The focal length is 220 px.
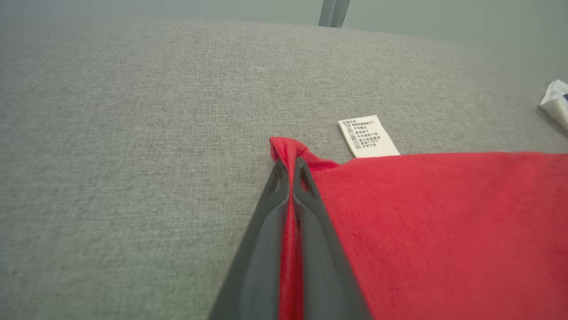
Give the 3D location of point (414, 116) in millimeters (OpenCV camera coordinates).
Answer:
(86, -24, 141)

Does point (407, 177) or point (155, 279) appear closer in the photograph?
point (155, 279)

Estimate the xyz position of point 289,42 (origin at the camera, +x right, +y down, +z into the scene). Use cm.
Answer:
(0.5, -9.2, 18.1)

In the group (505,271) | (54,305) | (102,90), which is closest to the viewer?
(54,305)

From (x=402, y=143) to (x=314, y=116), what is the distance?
53 mm

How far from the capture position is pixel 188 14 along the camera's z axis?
443 mm

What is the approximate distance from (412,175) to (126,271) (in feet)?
0.437

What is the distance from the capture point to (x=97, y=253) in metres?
0.076

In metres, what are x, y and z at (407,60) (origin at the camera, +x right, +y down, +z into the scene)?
(0.108, -0.080, 0.186)

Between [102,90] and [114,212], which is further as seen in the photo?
[102,90]

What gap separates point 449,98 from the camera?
160 millimetres

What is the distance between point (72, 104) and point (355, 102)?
6.58 inches

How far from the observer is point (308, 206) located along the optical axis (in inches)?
3.06

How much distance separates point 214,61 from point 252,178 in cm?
10.0

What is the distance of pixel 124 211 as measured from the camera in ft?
0.281

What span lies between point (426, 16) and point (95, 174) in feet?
2.354

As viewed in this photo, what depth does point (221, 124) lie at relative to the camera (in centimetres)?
11.9

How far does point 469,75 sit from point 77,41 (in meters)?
0.318

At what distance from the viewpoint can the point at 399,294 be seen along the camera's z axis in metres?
0.079

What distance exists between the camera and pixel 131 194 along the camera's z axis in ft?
0.296

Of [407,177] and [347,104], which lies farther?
[347,104]

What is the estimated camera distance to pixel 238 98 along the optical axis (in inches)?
5.23

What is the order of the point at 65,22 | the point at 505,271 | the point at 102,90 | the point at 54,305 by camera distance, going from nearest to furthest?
the point at 54,305 < the point at 505,271 < the point at 102,90 < the point at 65,22
